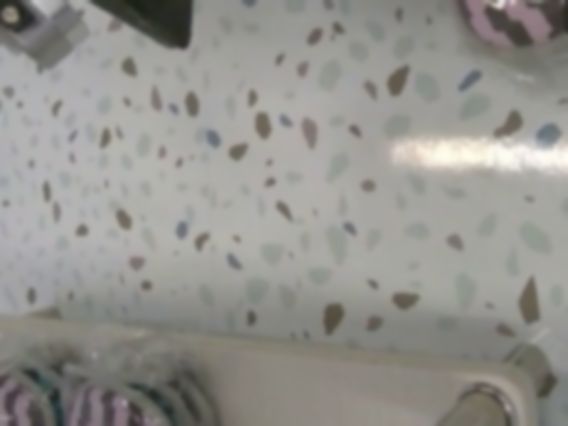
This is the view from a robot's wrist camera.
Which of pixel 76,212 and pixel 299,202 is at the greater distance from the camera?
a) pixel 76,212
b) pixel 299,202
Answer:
a) pixel 76,212
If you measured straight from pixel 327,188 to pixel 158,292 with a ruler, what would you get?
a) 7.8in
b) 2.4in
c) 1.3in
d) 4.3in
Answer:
a) 7.8in
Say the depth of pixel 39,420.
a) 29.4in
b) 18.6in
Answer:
b) 18.6in
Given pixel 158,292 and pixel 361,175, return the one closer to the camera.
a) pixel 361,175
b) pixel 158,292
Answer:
a) pixel 361,175
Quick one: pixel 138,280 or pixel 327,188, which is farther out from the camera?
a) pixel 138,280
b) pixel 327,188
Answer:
a) pixel 138,280
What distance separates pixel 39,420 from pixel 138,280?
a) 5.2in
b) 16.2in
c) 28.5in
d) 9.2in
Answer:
a) 5.2in
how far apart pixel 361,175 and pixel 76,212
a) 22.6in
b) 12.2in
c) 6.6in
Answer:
b) 12.2in
